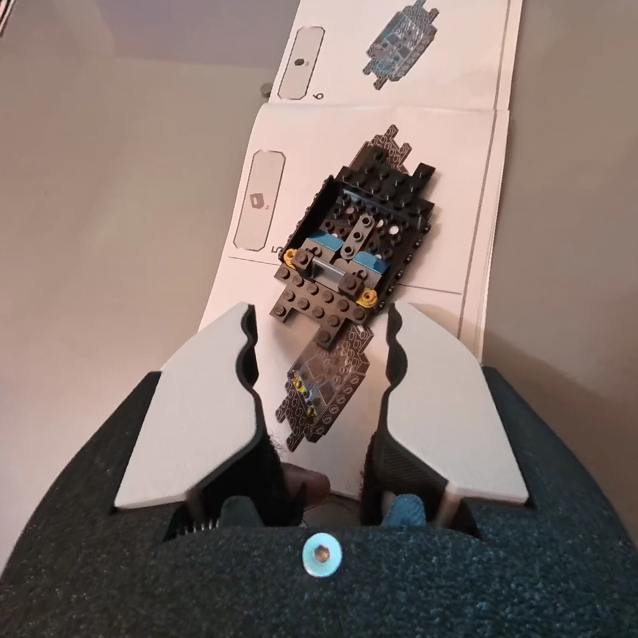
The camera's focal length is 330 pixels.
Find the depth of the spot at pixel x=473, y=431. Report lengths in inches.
Roughly 2.8 inches.
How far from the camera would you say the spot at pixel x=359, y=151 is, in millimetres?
Its depth is about 170 millimetres.
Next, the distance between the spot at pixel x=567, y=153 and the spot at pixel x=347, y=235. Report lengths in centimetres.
Just about 11.0 centimetres.
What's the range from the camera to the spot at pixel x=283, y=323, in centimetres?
The depth is 15.6 centimetres.
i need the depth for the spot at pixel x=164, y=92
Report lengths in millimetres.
About 214 millimetres from the camera.
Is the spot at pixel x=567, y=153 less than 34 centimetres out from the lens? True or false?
True
